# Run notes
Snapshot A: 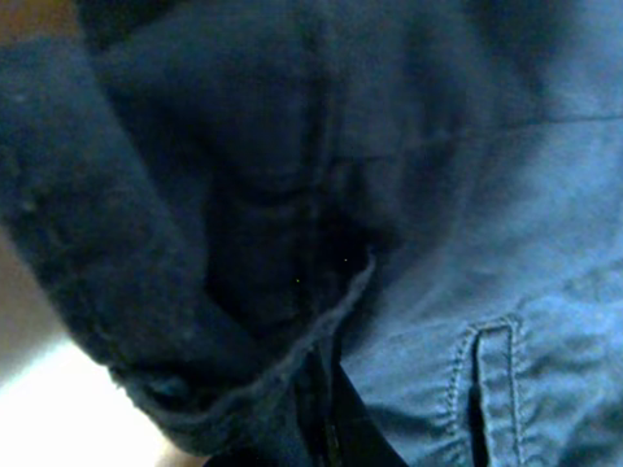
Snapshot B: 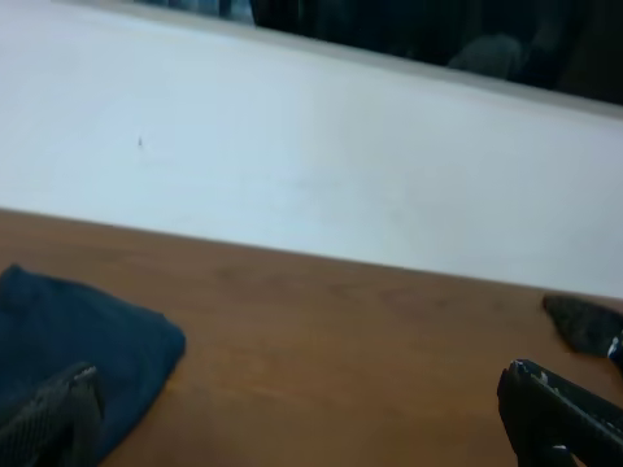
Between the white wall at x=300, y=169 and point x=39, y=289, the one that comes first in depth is point x=39, y=289.
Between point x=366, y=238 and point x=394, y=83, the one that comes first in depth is point x=394, y=83.
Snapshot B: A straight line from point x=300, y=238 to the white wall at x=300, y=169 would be 14.0 centimeters long.
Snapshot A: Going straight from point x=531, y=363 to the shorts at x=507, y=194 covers 6.8 centimeters.
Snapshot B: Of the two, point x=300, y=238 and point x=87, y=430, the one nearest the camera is point x=87, y=430.
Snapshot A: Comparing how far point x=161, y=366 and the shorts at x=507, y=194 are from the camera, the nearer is point x=161, y=366.
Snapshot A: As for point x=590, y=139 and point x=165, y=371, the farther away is point x=590, y=139.
